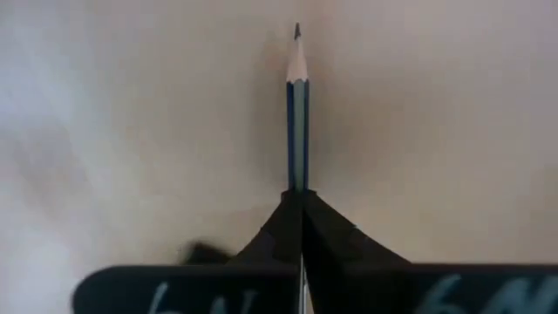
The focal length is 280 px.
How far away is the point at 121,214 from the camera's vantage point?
123mm

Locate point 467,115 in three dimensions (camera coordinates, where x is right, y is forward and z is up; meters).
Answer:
(0.070, 0.104, 0.016)

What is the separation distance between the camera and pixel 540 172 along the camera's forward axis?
0.379ft

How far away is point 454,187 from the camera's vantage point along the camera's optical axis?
118 mm

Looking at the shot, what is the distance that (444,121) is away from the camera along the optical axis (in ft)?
0.345

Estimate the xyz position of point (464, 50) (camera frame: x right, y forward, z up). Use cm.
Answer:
(6.2, 9.4, 3.6)

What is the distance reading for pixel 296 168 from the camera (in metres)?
0.104

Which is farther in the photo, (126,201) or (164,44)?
(126,201)

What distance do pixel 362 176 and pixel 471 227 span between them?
60 millimetres

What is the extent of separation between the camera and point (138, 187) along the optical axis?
116mm

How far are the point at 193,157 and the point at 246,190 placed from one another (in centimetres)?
2.5

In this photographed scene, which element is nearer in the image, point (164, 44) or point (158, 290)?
point (158, 290)

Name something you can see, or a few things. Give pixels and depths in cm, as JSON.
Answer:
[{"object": "shaft", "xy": [297, 178], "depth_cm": 10.5}, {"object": "blue pencil-like pen", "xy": [297, 104], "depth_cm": 9.6}]

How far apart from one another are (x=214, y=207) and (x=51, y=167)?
2.63 inches

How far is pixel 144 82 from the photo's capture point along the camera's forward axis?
0.319 ft

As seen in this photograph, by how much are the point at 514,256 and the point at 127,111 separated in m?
0.186

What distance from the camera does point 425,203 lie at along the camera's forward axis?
0.400 ft

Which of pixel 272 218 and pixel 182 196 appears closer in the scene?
pixel 272 218
